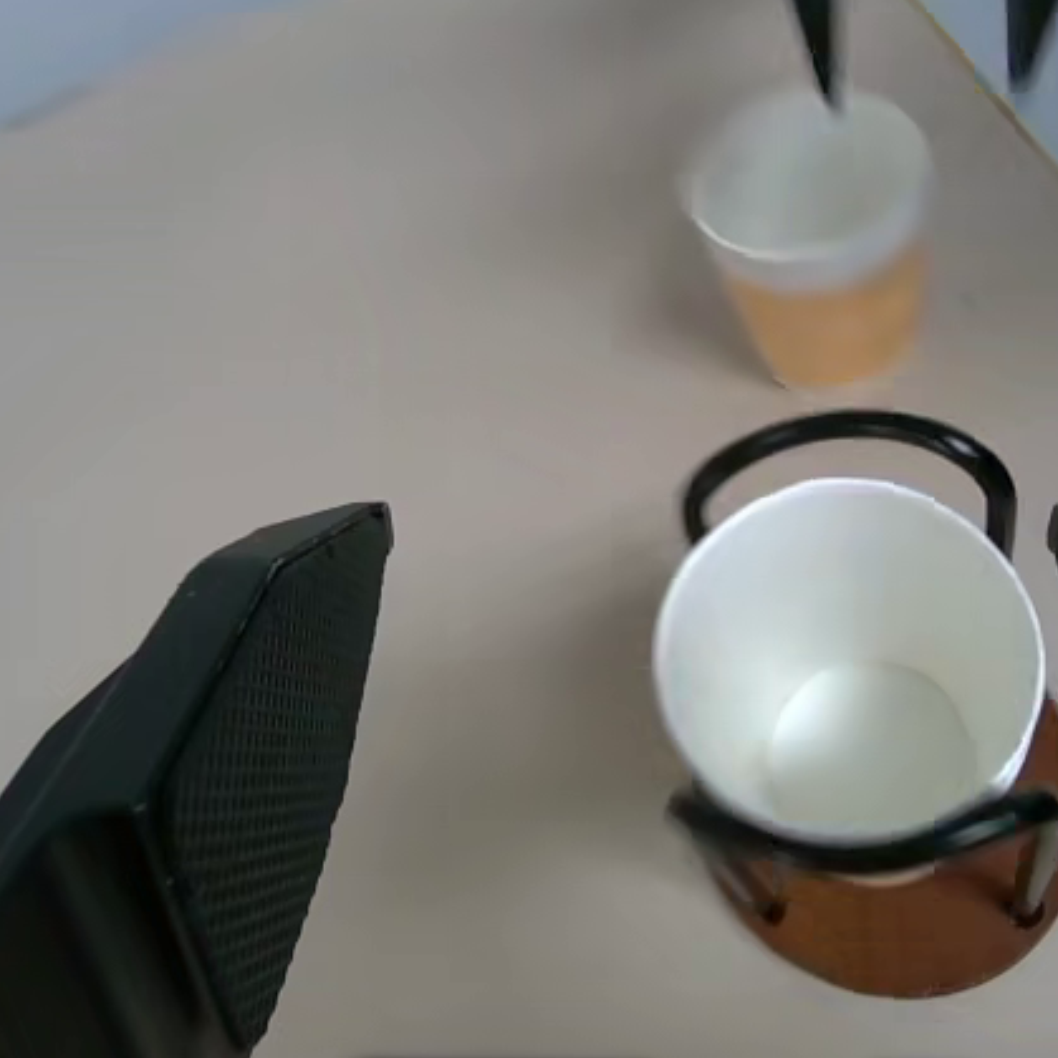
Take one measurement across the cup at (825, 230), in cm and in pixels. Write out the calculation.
Physical size ≈ 6.7 cm
Edges: (723, 282), (931, 178)
Apparent size = √((931 - 723)² + (282 - 178)²) = 233 px
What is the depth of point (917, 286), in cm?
32.7
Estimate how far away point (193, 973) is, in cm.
6.3
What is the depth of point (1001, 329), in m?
0.35
